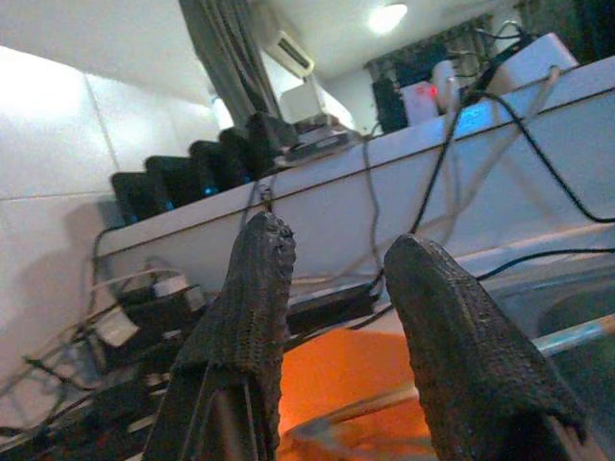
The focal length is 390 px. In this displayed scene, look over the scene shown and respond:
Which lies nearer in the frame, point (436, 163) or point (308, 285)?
point (436, 163)

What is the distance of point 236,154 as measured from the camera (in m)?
0.686

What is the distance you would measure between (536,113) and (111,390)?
57.3 centimetres

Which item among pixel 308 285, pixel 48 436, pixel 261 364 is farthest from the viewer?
pixel 308 285

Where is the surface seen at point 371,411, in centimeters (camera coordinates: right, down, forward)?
(4.2, 11.8, 26.3)

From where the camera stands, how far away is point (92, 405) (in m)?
0.400

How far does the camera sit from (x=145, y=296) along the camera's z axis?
61.7 cm

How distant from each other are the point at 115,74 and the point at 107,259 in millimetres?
478

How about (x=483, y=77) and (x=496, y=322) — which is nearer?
(x=496, y=322)

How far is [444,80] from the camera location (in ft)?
1.750

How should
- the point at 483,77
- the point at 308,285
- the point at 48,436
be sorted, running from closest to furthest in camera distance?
1. the point at 48,436
2. the point at 483,77
3. the point at 308,285

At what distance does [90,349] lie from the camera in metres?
0.646

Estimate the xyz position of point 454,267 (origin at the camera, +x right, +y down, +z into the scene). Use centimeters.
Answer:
(3.1, 0.6, 8.2)

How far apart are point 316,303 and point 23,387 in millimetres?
446

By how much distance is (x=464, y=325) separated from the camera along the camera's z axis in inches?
2.60

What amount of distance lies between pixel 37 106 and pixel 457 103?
2.428 ft

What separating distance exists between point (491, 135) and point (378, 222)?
18.7 cm

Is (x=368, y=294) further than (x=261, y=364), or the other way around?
(x=368, y=294)

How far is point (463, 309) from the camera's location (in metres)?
0.068

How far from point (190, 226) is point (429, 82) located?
44.2cm

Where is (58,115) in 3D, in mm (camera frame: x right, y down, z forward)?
(-490, -238, 759)

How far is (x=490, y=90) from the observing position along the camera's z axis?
50.7 centimetres

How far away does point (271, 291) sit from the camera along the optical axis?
0.077 metres
